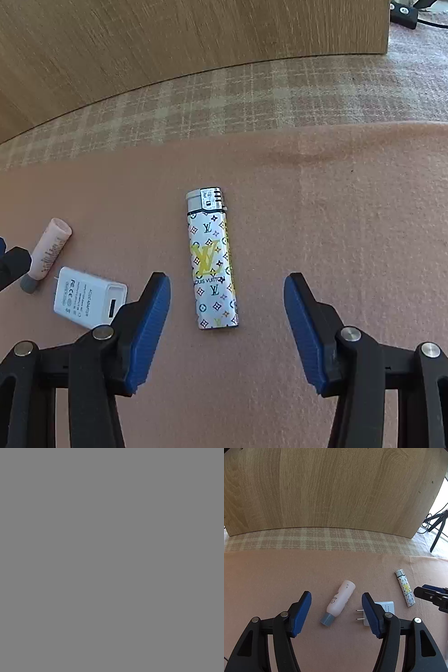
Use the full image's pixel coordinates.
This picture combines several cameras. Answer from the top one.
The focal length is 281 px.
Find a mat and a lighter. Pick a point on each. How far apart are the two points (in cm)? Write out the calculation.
Mat: at (384, 210), depth ~ 14.2 cm
Lighter: at (212, 260), depth ~ 15.3 cm
Difference across the image ~ 10.2 cm
Depth difference = 15.3 - 14.2 = 1.1 cm
Straight-line distance = sqrt(difference across the image**2 + depth difference**2) = sqrt(10.2**2 + 1.1**2) = 10.3 cm
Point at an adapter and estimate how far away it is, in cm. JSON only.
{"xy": [88, 297], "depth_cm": 15.6}
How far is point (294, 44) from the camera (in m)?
0.185
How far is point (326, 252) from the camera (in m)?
0.146
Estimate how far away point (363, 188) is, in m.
0.150
